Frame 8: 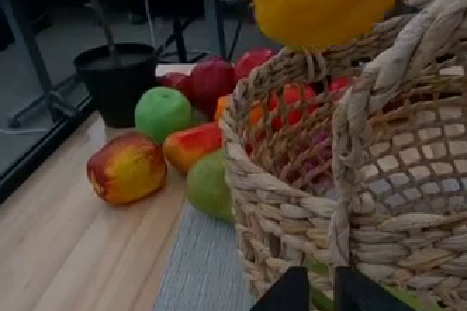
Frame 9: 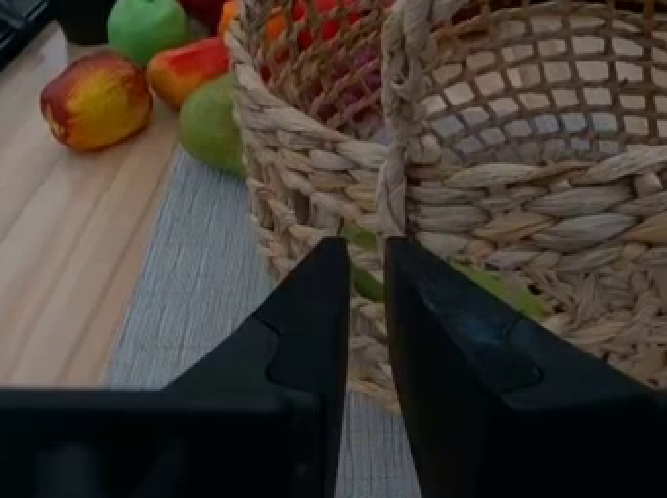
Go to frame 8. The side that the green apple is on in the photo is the left.
